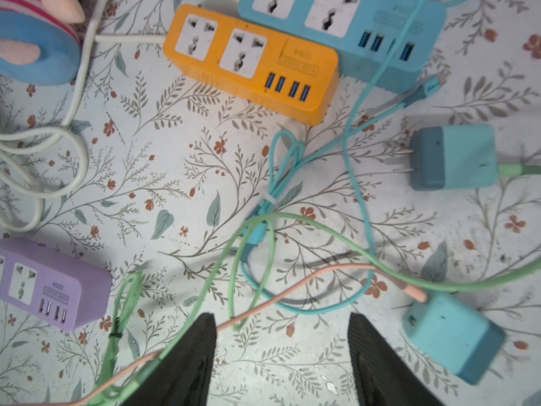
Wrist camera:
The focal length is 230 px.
**Question:** In this wrist-cam shot, is the orange power strip near column 251, row 62 on the left or the right side of the fingers?
**Answer:** For the orange power strip near column 251, row 62, it's left.

**Question:** From the hand camera, give the orange power strip near column 251, row 62's vertical offset from the gripper centerline. Give it in m.
**Answer:** Go 0.10 metres up.

**Question:** how much further does the gripper need to advance to be level with the orange power strip near column 251, row 62
Give it in m.
**Answer:** 0.15 metres or so.

